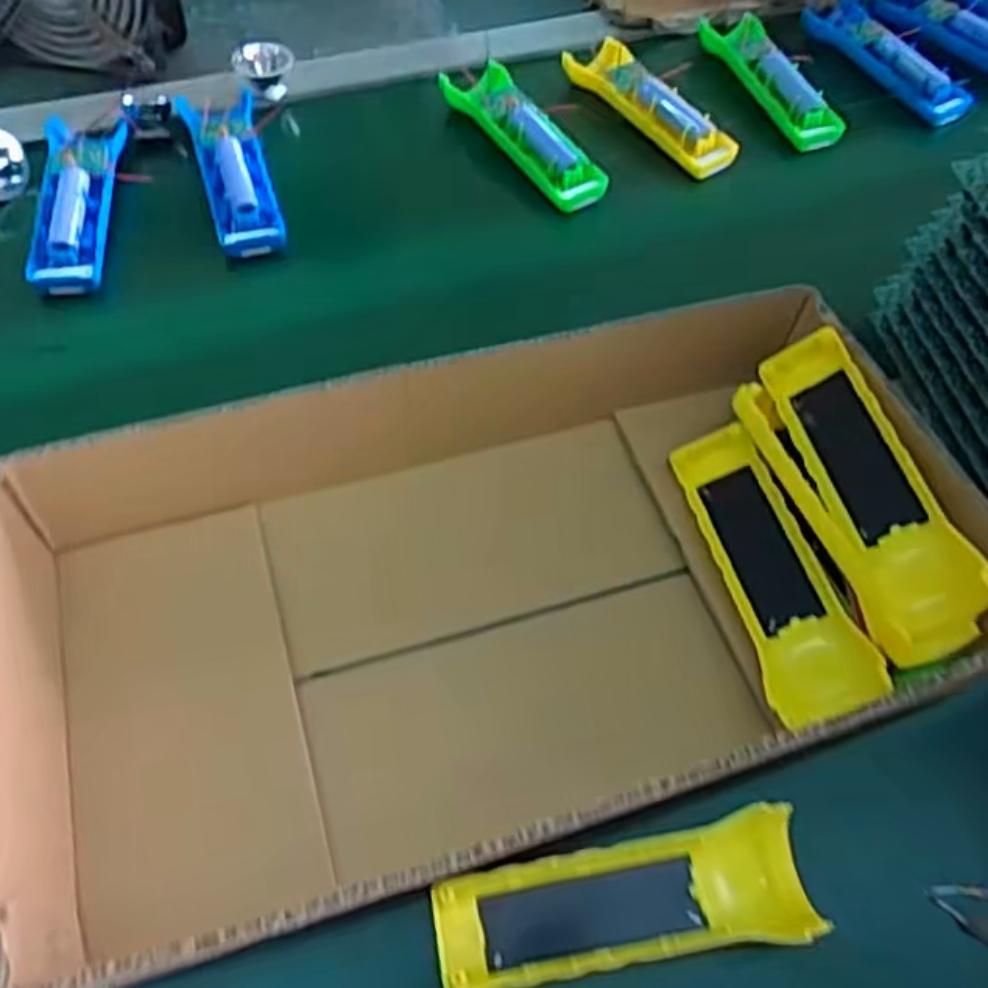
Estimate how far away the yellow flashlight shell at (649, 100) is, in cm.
69.0
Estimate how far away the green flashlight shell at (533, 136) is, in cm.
66.1
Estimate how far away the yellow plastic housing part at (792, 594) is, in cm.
44.5
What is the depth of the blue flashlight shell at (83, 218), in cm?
60.4
